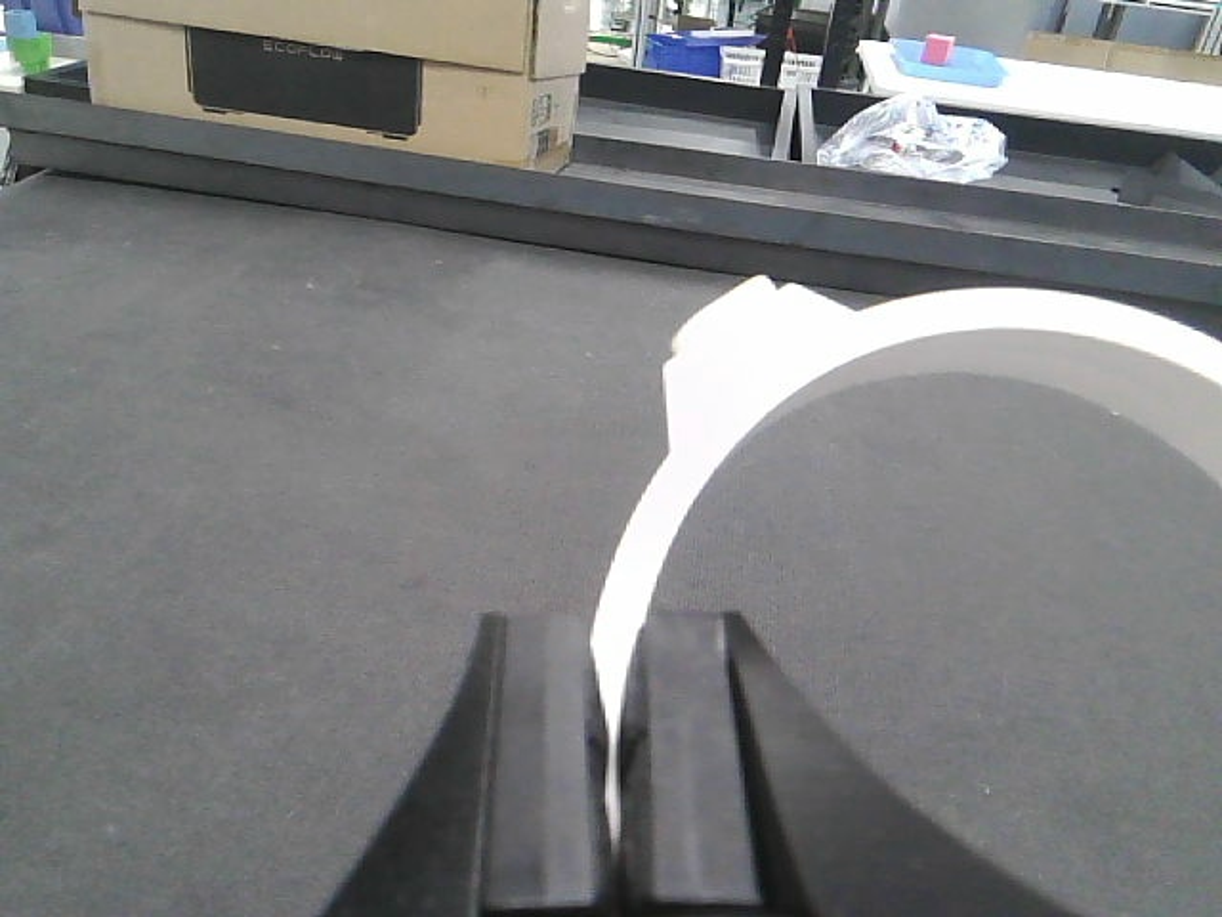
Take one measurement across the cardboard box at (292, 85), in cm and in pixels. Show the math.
Physical size ≈ 51.5 cm
Edges: (92, 85), (577, 85)
Size in pixels = 577 - 92 = 485 px
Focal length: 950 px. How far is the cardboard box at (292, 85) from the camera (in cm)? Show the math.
Depth = focal length · physical size / size in pixels = 950 · 51.5 / 485 = 100.9 cm
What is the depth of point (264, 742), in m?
0.439
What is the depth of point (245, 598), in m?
0.517
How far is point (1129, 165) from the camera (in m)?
1.872
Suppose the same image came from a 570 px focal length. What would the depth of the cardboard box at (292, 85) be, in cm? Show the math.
Depth = focal length · physical size / size in pixels = 570 · 51.5 / 485 = 60.5 cm
